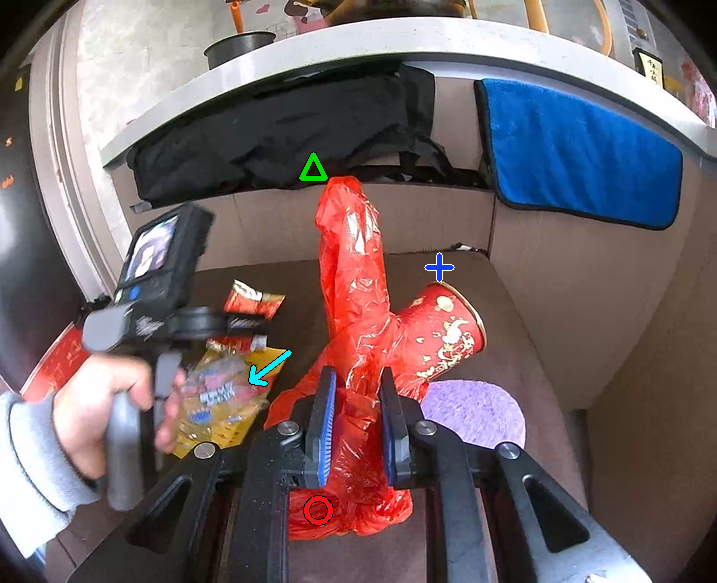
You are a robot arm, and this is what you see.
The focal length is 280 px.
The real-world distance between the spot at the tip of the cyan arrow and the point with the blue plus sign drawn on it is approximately 261 mm.
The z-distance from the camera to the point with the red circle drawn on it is 90 mm.
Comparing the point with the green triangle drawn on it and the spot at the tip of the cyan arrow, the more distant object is the point with the green triangle drawn on it.
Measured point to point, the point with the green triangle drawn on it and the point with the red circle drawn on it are 391 mm apart.
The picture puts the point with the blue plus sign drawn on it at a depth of 346 mm.
